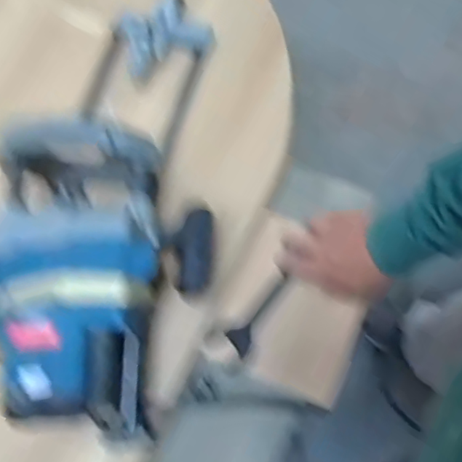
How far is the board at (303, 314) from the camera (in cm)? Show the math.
Edges: (289, 221), (227, 363)
Real size ≈ 18.1 cm
Apparent size = √((289 − 227)² + (363 − 221)²) = 155 px
Focal length ≈ 560 px
Depth = focal length × real size / apparent size = 560 × 18.1 / 155 = 65.4 cm
